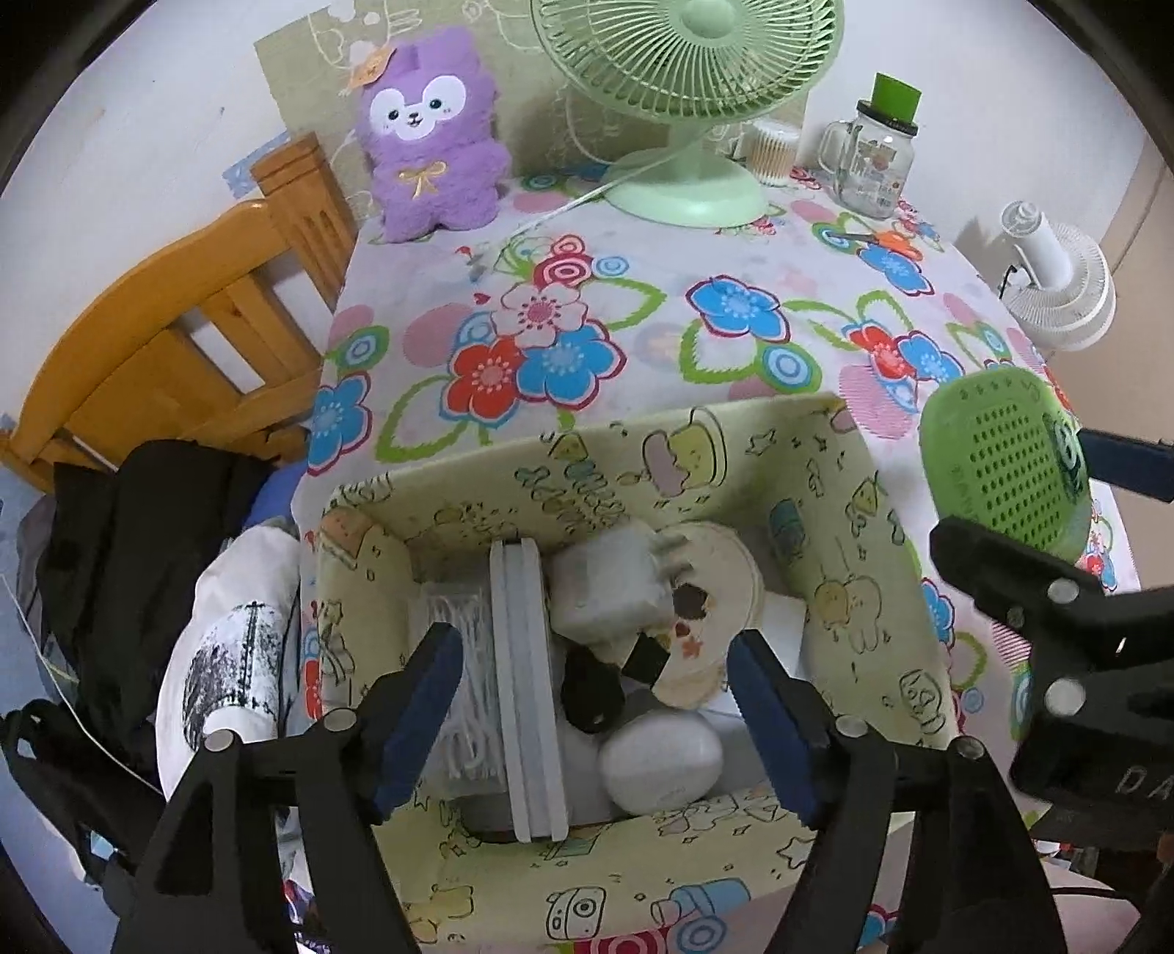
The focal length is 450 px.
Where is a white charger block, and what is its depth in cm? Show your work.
Location: (613, 581)
Endpoints: (606, 531), (630, 636)
Apparent size = √((630 − 606)² + (636 − 531)²) = 108 px
Real size ≈ 4.5 cm
Depth = focal length × real size / apparent size = 450 × 4.5 / 108 = 18.8 cm
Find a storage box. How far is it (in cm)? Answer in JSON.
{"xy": [789, 468], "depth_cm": 18.4}
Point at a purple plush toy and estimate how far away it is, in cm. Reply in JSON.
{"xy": [413, 144], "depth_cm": 27.3}
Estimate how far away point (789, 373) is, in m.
0.275
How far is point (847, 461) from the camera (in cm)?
14.6
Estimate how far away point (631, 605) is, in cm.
17.3
